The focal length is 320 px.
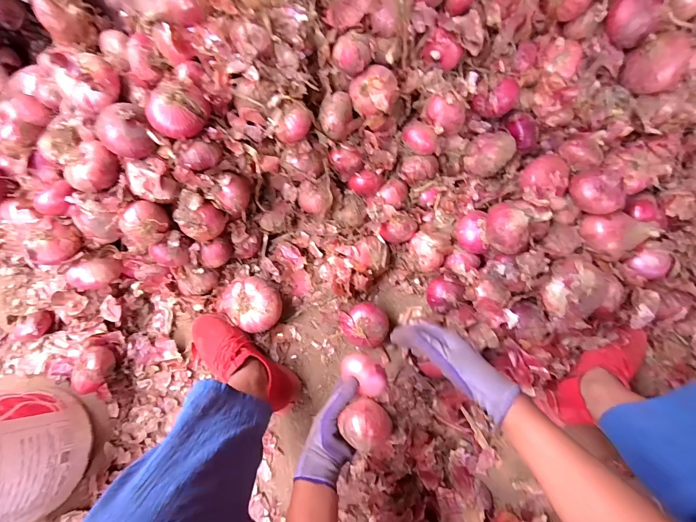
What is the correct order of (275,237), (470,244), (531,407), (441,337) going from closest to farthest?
(531,407) → (441,337) → (470,244) → (275,237)

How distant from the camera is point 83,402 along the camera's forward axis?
0.63m

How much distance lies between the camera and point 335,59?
0.56 metres

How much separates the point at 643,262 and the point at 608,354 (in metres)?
0.21

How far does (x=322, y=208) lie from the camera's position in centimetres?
63.9

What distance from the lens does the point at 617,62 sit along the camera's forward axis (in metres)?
0.64

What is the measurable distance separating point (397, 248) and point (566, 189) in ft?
1.12

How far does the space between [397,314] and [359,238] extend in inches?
6.90

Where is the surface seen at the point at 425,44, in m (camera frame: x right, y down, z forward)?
(0.144, -0.403, 0.599)

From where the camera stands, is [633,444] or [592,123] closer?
[633,444]

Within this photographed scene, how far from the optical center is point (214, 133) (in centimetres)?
51.8

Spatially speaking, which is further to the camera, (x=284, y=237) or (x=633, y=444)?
(x=284, y=237)

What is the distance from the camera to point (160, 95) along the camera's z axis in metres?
0.48

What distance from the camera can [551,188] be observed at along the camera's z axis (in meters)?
0.59

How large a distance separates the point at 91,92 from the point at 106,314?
398 millimetres

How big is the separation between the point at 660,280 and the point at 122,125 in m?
0.99

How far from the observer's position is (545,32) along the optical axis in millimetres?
636

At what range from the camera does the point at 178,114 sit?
0.48m

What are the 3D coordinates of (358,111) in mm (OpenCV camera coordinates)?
(20, -276, 595)

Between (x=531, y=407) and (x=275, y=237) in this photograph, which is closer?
(x=531, y=407)

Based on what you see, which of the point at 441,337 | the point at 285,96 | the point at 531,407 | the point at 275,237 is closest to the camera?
the point at 531,407

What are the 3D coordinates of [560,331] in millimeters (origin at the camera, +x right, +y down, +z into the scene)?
(396, 131, 600)

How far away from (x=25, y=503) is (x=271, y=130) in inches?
27.63
